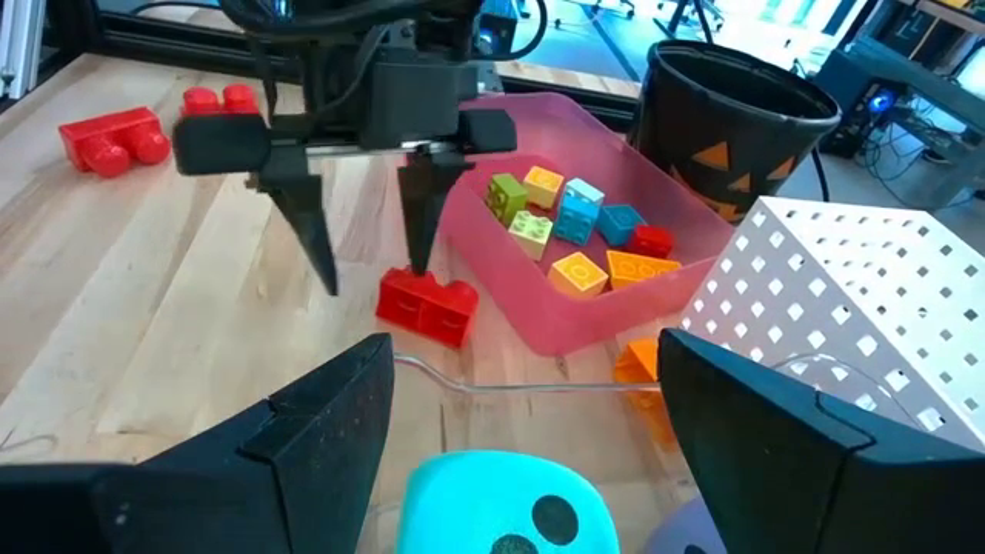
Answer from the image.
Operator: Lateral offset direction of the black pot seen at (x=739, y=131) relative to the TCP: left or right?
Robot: Right, no doubt.
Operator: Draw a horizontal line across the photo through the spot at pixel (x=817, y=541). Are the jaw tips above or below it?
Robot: In the photo, the jaw tips are above the spot at pixel (x=817, y=541).
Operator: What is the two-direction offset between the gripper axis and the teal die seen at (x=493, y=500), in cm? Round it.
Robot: Move the gripper 1 cm left and 8 cm down.
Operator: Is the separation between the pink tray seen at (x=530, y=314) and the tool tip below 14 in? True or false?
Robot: True.
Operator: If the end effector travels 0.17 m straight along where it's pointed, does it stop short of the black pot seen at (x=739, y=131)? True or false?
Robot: True.
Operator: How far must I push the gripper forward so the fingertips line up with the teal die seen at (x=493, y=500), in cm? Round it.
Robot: 5 cm along the approach axis.
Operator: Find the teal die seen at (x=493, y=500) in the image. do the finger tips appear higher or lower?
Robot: In the image, the finger tips appear higher than the teal die seen at (x=493, y=500).
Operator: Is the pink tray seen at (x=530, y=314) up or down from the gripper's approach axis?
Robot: It's down.
